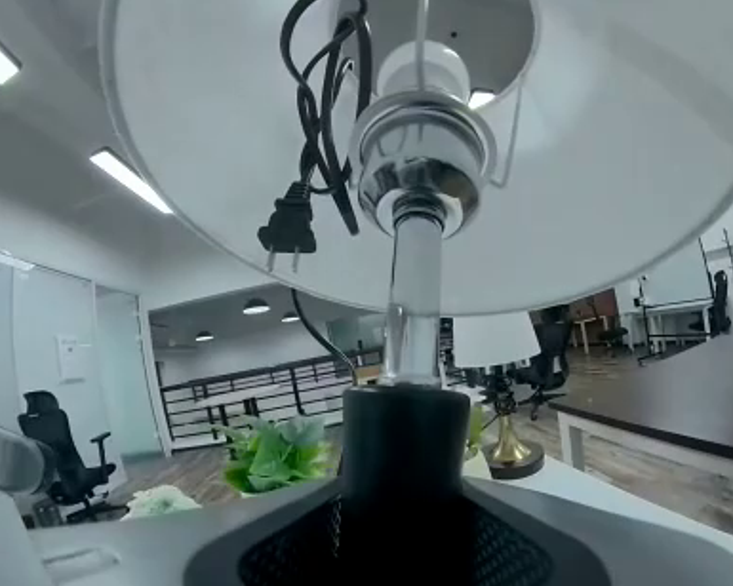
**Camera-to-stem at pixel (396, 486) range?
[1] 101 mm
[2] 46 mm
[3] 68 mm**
3

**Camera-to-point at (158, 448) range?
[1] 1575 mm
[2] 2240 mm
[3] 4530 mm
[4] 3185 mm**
4

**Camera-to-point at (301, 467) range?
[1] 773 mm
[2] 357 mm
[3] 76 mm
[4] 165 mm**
2

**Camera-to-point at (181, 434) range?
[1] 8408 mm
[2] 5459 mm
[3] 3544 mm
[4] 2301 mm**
3

